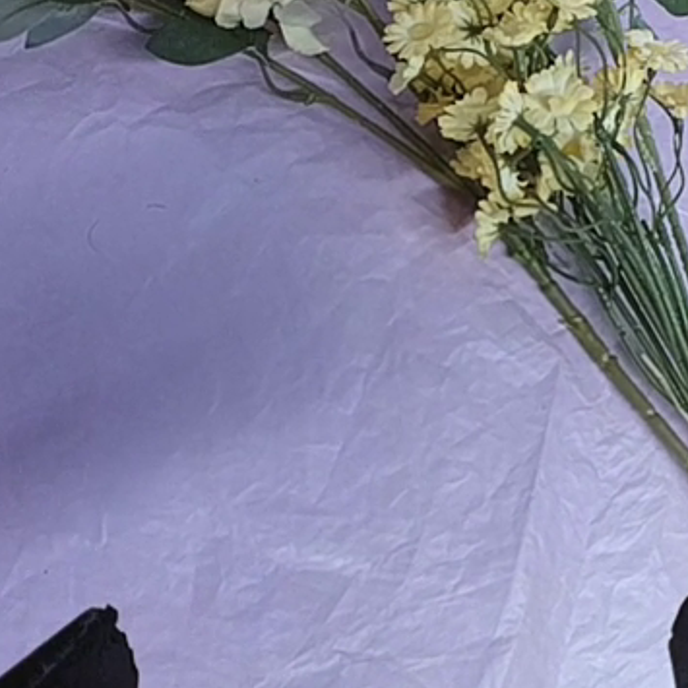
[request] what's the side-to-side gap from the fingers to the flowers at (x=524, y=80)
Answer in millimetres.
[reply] right 39 mm
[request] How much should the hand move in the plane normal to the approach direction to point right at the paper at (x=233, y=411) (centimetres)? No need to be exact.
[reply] left 5 cm and down 3 cm
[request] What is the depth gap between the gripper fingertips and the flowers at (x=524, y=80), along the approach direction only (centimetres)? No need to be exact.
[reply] 15 cm
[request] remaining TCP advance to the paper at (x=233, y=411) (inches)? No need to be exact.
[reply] 4 in
